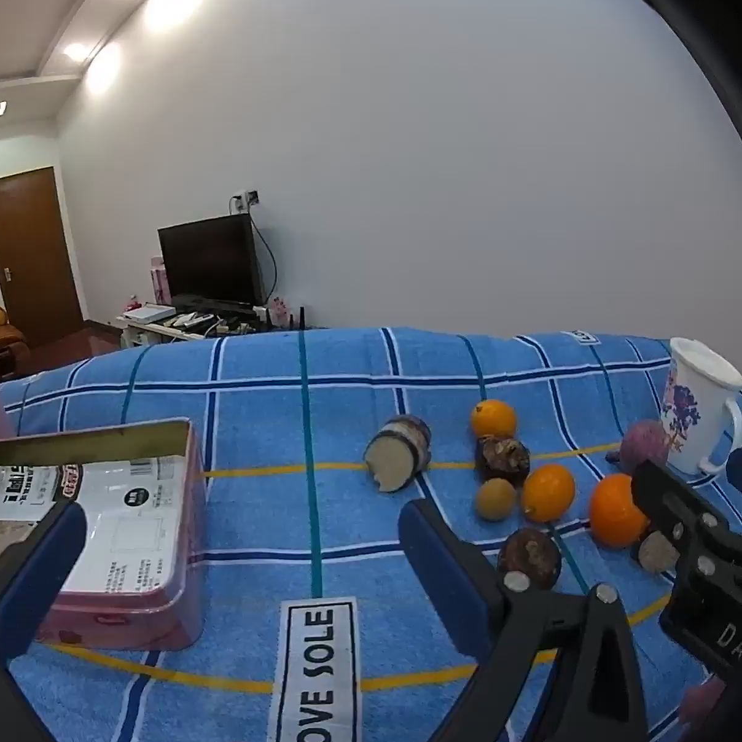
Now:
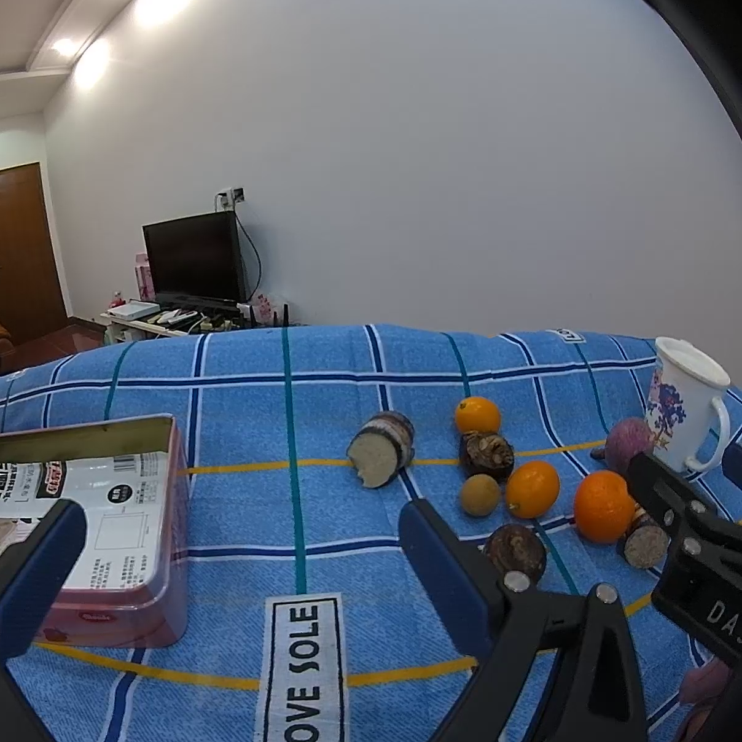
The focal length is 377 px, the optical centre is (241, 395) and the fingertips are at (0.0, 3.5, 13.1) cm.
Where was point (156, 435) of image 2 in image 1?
[172, 438]
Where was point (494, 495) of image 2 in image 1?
[509, 499]
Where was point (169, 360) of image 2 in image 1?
[186, 364]
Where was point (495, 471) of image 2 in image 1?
[511, 475]
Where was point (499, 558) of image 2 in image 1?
[514, 563]
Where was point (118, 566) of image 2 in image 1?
[134, 569]
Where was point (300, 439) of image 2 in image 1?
[317, 443]
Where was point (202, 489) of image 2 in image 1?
[218, 493]
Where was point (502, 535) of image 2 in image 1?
[517, 539]
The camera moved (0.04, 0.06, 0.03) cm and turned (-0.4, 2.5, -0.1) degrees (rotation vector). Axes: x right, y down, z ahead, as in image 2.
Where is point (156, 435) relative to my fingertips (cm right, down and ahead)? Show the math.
In image 1: (172, 438)
Lens distortion: small
With the camera's turn undone = (172, 438) rotated by (0.4, -2.5, 0.1) degrees = (155, 436)
Disparity in x = 155 - 156 = -1 px, too small to triangulate
Depth by eye ≈ 27.0 cm
Right of the camera = (x - centre x) × depth / focal length = (156 - 241) × 27.0 / 377 = -6.1 cm
Down from the camera = (y - centre y) × depth / focal length = (435 - 395) × 27.0 / 377 = 2.9 cm
From the fingertips = (right, down, depth) - fingertips = (-6.1, 2.9, 27.0) - (0.0, 3.5, 13.1) = (-6.1, -0.6, 13.9) cm
Between the fingers? no
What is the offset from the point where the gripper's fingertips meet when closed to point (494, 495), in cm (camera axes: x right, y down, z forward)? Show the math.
In image 1: (509, 499)
Lens distortion: too large to triangulate
Depth by eye ≈ 18.6 cm
Right of the camera ≈ 15.4 cm
Down from the camera ≈ 6.1 cm
From the fingertips = (right, down, depth) - fingertips = (15.4, 6.1, 18.6) - (0.0, 3.5, 13.1) = (15.4, 2.6, 5.5) cm
Between the fingers? no
